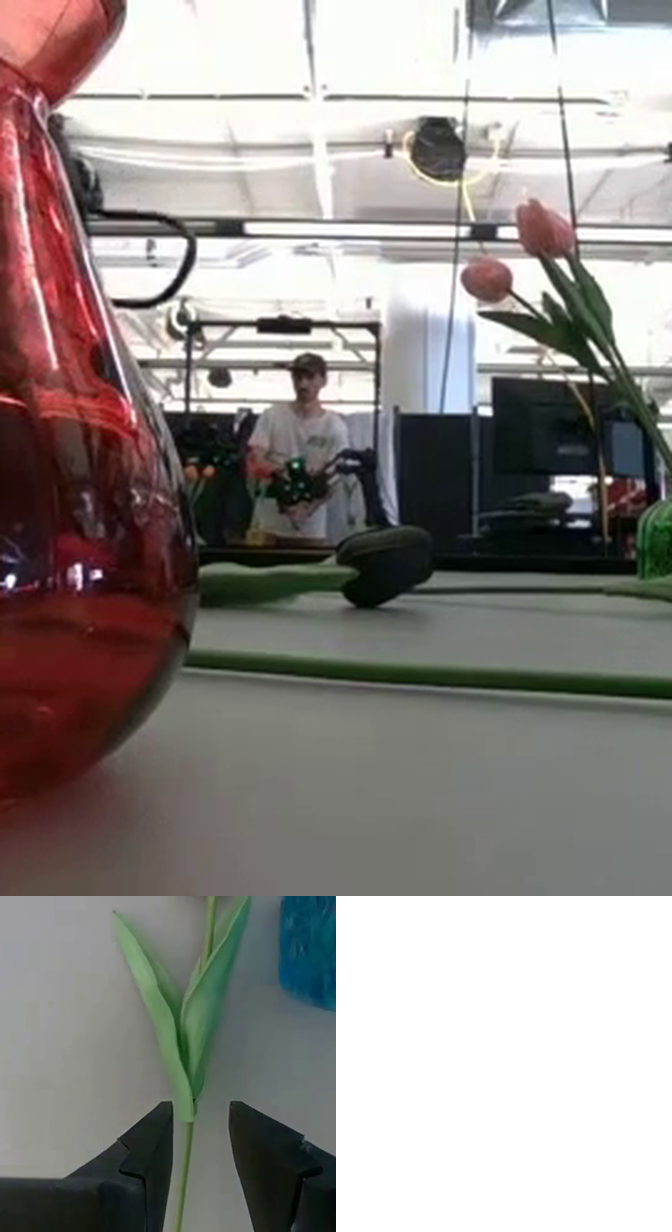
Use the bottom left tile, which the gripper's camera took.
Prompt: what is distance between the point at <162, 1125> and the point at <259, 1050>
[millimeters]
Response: 82 mm

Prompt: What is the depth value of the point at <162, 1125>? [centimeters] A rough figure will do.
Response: 8 cm

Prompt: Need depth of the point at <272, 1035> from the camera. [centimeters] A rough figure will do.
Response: 15 cm

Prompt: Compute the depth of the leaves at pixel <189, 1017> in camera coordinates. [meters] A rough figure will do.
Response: 0.13 m

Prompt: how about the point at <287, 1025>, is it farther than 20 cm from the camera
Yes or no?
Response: no

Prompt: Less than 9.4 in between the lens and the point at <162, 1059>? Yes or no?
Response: yes

